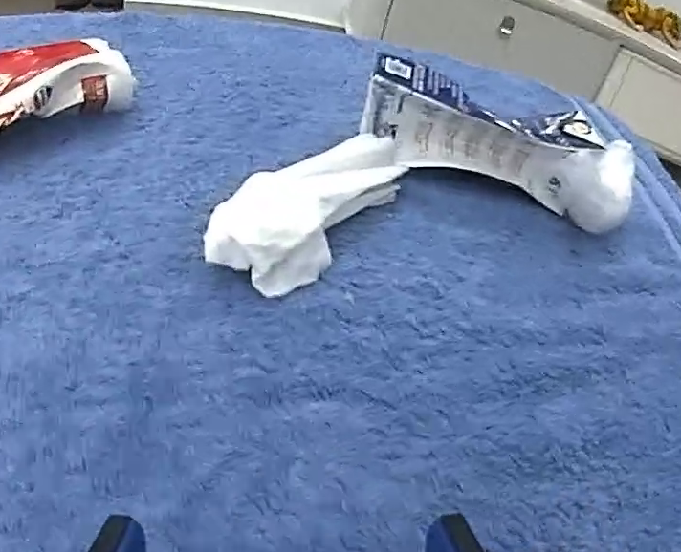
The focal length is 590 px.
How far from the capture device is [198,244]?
235mm

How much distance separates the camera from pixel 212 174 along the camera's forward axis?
0.890 feet

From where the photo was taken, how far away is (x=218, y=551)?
0.149 m

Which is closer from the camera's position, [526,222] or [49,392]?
[49,392]

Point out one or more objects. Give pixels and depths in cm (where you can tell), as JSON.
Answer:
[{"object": "crumpled white tissue", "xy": [296, 222], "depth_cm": 22.5}, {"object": "blue rug", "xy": [104, 398], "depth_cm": 17.4}, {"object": "clear plastic bag", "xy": [606, 188]}]

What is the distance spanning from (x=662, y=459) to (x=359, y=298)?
0.147 meters

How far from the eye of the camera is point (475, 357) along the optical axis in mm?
227

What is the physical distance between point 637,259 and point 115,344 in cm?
28.4

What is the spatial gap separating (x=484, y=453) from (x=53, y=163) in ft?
0.746

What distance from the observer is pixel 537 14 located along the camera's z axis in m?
1.213

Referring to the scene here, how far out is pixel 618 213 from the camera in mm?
306

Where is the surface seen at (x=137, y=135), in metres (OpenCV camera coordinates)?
(-0.101, -0.074, 0.283)

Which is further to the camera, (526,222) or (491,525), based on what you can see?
(526,222)

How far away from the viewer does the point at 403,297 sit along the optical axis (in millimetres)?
241

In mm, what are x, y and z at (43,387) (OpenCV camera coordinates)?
(-96, 34, 172)

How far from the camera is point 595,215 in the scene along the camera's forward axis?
298mm

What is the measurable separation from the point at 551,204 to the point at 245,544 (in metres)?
0.239

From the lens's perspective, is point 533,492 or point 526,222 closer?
point 533,492
